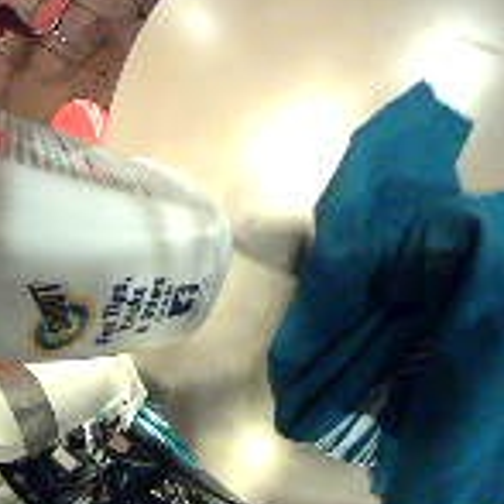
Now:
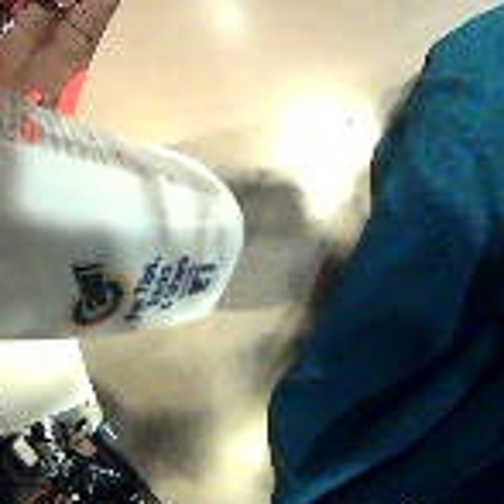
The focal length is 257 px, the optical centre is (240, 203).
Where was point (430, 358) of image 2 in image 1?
[349, 324]
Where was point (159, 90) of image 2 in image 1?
[171, 162]
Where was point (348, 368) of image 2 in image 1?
[305, 332]
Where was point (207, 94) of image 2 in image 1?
[207, 167]
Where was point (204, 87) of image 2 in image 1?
[204, 162]
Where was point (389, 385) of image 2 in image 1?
[329, 340]
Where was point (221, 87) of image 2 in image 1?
[216, 163]
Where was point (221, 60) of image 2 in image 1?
[214, 140]
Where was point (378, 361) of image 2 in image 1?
[321, 327]
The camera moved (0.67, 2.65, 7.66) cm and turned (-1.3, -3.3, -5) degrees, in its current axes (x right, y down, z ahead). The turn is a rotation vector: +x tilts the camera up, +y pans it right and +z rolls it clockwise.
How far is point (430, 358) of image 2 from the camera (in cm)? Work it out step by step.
Match in image 1: (349, 324)
Lens distortion: too large to triangulate
Depth by eye: about 6.4 cm
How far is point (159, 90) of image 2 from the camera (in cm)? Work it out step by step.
Match in image 1: (171, 162)
Lens distortion: too large to triangulate
Depth by eye: about 16.0 cm
